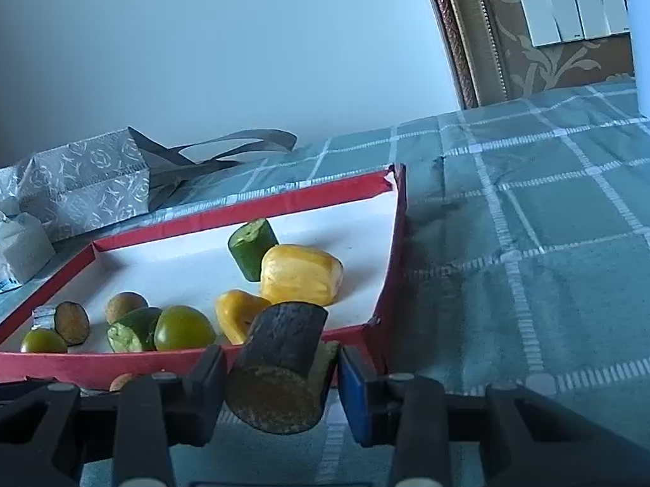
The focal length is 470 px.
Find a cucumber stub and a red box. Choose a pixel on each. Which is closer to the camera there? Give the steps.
Cucumber stub: at (253, 239), depth: about 31.7 cm
Red box: at (352, 219), depth: about 36.2 cm
Depths: 31.7 < 36.2
Answer: cucumber stub
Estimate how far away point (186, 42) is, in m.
0.777
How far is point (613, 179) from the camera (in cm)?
28.4
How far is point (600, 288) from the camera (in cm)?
20.0
